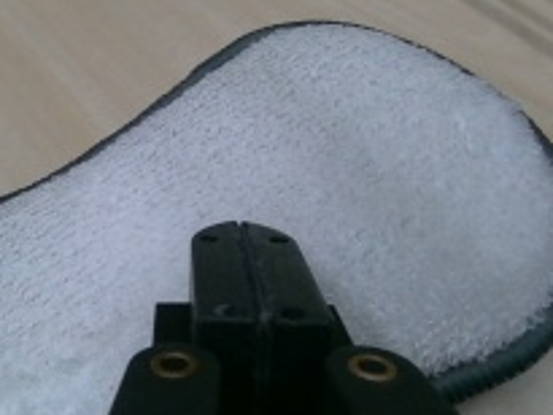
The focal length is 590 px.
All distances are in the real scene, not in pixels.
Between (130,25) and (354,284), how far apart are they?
0.109 m

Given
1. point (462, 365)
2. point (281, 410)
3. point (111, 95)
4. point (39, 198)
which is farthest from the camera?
point (111, 95)

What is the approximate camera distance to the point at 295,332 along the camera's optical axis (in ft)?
0.244

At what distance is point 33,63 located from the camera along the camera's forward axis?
0.545 feet

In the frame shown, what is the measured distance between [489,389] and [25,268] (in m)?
0.089

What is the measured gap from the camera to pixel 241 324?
0.075 m

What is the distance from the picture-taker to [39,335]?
10.2 cm

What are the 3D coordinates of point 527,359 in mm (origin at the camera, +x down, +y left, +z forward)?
(27, -44, 111)

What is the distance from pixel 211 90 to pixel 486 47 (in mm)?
74

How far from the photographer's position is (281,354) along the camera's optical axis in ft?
0.244

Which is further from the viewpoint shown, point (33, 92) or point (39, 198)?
point (33, 92)

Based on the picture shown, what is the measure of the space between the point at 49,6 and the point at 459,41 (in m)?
0.121

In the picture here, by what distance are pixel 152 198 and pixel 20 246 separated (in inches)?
1.20

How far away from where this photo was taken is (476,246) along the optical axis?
111 mm

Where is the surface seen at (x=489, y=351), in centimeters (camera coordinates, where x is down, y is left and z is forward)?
(2.3, -3.3, 9.9)

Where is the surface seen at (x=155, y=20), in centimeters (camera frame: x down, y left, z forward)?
(-5.6, 3.7, 17.3)

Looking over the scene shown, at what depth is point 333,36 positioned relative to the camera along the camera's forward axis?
0.519ft

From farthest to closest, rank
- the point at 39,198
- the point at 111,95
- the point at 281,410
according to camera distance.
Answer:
the point at 111,95 → the point at 39,198 → the point at 281,410

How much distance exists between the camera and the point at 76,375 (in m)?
0.096

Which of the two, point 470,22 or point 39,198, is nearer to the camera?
point 39,198

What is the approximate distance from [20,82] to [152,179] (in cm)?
6.3

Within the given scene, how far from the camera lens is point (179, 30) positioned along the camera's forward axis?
171 mm

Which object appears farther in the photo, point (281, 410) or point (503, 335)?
point (503, 335)
